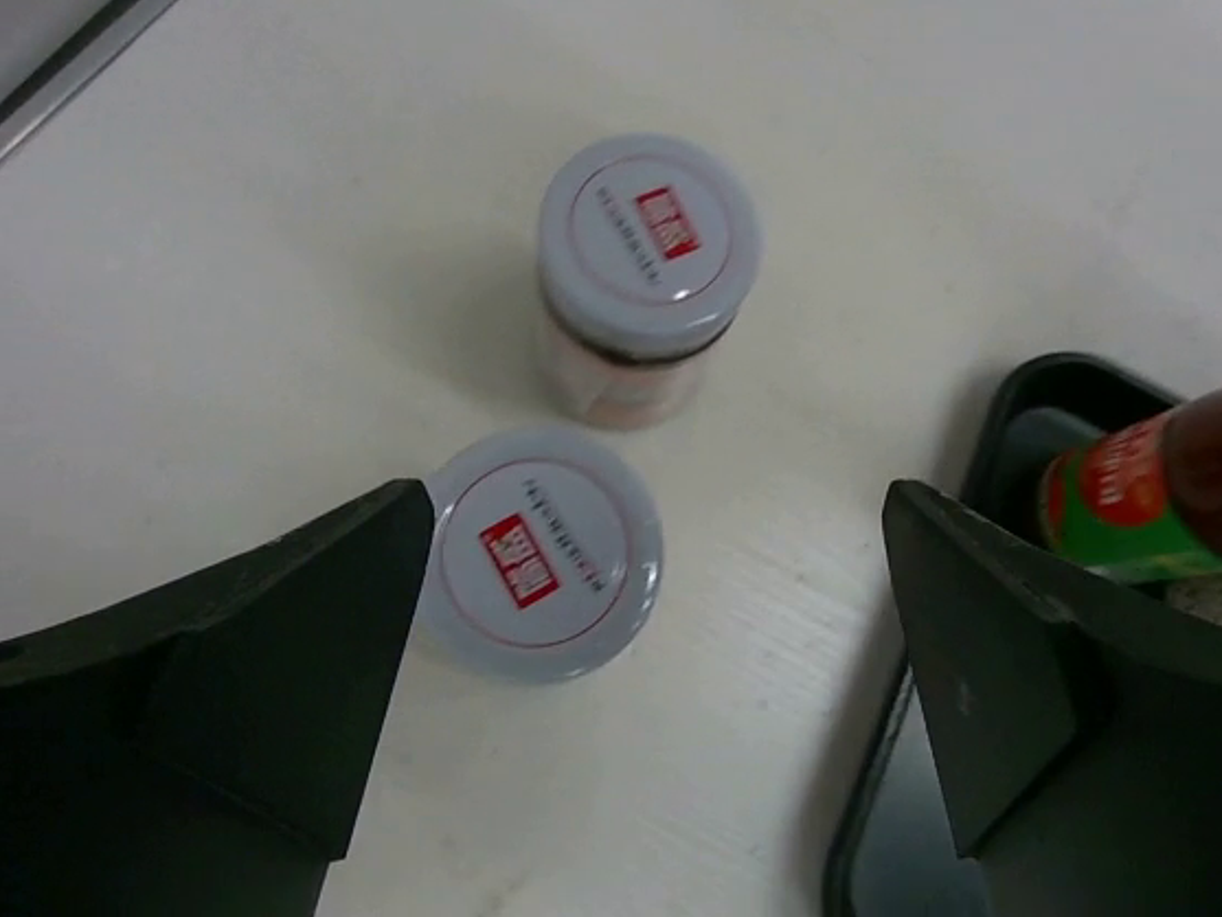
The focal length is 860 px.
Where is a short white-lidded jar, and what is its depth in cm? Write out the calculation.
Location: (650, 235)
Edge pixels: (540, 280), (753, 280)
Size in the image = 753 - 540 = 213 px
True size ~ 5.8 cm
Distance = focal length * true size / size in the image = 860 * 5.8 / 213 = 23.4 cm
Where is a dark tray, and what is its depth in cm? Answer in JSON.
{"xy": [896, 867], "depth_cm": 28.1}
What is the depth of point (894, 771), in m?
0.290
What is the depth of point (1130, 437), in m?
0.274
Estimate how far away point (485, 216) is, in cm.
32.9
